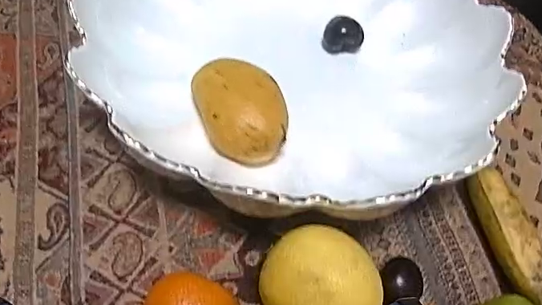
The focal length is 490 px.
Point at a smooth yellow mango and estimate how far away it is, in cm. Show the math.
Location: (239, 119)
Edges: (203, 127), (283, 95)
Size in the image = √((283 − 203)² + (127 − 95)²) = 86 px
Actual size ≈ 4.9 cm
Depth = focal length × actual size ÷ size in the image = 490 × 4.9 ÷ 86 = 27.9 cm
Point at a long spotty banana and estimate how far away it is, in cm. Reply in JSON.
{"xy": [511, 236], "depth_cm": 24.0}
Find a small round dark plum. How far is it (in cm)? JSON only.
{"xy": [341, 34], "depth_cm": 32.6}
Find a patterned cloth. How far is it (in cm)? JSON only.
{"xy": [14, 185], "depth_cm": 29.8}
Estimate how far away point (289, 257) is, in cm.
21.8
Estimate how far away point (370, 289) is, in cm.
20.9
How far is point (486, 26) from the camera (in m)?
0.28
